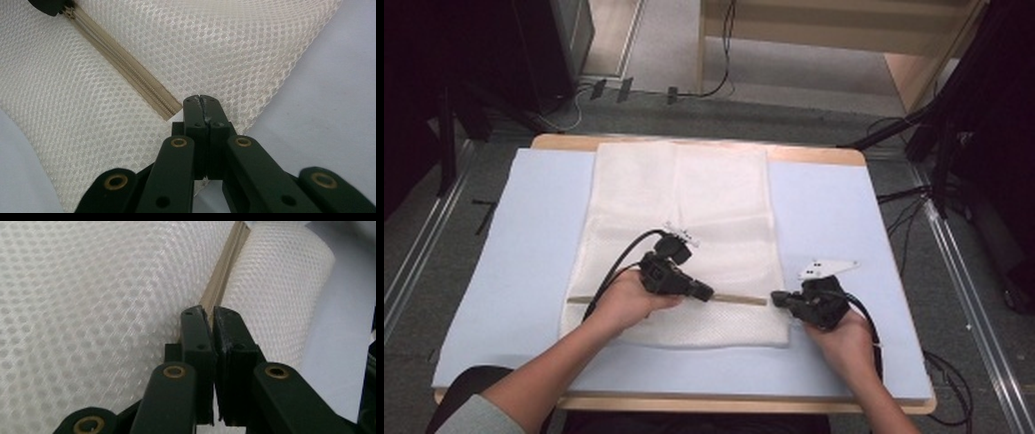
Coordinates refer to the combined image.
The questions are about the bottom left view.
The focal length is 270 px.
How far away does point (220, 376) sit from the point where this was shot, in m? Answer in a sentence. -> I'd say 0.085 m.
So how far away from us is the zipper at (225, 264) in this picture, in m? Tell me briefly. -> Estimated at 0.165 m.
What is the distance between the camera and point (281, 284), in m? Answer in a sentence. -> Its depth is about 0.174 m.
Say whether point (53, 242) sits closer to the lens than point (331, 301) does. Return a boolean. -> True
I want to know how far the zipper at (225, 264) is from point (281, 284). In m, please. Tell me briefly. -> Roughly 0.040 m.
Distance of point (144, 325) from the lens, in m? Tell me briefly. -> 0.101 m from the camera.
